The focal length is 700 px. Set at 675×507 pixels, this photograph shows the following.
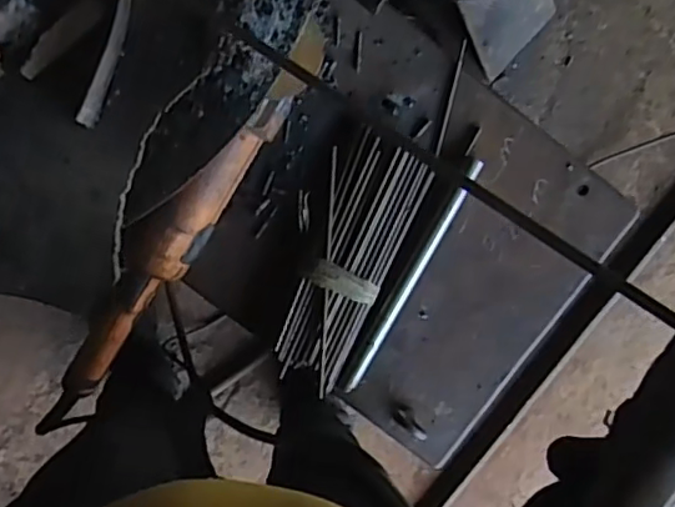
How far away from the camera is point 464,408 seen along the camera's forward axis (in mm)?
679

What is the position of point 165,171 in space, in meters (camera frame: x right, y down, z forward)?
(-0.087, -0.042, 0.358)

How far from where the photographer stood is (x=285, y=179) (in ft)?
2.15

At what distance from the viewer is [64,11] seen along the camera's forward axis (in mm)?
325

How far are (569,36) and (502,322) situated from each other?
68.3 centimetres

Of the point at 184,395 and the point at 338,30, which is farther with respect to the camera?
the point at 184,395

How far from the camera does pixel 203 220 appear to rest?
1.974ft

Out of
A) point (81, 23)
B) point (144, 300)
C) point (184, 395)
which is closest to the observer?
point (81, 23)

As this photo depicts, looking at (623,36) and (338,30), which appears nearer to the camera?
(338,30)

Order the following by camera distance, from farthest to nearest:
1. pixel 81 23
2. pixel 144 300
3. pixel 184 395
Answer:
pixel 184 395, pixel 144 300, pixel 81 23

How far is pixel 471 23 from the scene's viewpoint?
97.3 cm

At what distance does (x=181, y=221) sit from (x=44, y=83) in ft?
0.88

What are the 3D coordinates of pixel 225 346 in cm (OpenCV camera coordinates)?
(-19.0, 15.7, 119.1)

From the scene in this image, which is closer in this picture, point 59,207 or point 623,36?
point 59,207

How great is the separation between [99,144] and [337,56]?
36.1cm

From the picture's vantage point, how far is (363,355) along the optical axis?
662 millimetres

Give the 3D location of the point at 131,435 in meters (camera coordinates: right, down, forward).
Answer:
(-0.316, 0.279, 1.083)

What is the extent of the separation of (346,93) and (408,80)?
0.06 metres

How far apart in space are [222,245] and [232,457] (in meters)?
0.66

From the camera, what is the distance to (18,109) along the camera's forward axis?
327 millimetres

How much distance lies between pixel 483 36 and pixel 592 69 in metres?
0.28

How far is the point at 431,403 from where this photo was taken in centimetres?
67.9

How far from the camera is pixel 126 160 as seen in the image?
1.095ft
